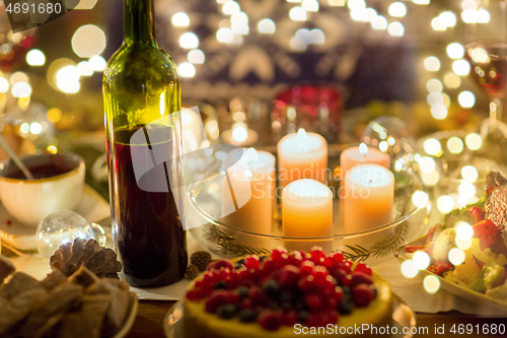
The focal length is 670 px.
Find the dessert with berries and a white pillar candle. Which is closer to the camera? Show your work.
Dessert with berries: at (285, 297), depth ≈ 61.4 cm
White pillar candle: at (307, 214), depth ≈ 78.9 cm
Comparison: 61.4 < 78.9
Closer to the camera: dessert with berries
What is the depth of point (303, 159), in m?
0.915
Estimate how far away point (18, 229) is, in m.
0.848
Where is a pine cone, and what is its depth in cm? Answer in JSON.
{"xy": [85, 259], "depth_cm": 72.5}
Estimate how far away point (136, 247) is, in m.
0.750
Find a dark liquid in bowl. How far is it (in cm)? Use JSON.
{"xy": [42, 171], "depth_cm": 87.0}
